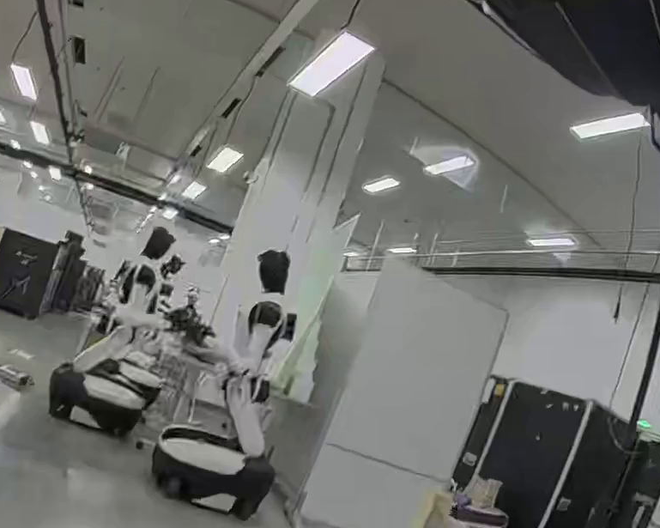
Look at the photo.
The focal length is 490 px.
Is the point at <547, 257> nearer the camera than the point at <60, 432>, or is it the reverse? Tell me briefly.
Answer: The point at <60, 432>.
How much more remote from the camera is the point at <500, 142> than the point at <574, 403>, in meters? Tell me briefly.
Answer: 3.36 m.
How far off is the point at <500, 142> from the point at <547, 257>, in meters? Tell me briefly.
Answer: Roughly 1.94 m in a straight line.
How far is the point at <409, 300> from where the picture was taken, in meters? Tell me briefly.
Answer: The camera is 3.00 m from the point at <409, 300>.
distance from camera to the point at <118, 299>, in meters? Tell me briefly.
Answer: It's 3.23 m away.
How much distance separates the camera from the point at <465, 351>, in meters? Tell me briefly.
Answer: Looks like 3.08 m.
Using depth, how far is the point at <574, 403> from the point at <465, 351>, in meters? Tell me briefly.
Answer: 1.29 m
I'd like to know the distance between the point at <118, 299> and the point at <60, 432>. Measure in meters. Tell me briefly.
Answer: It's about 1.04 m.
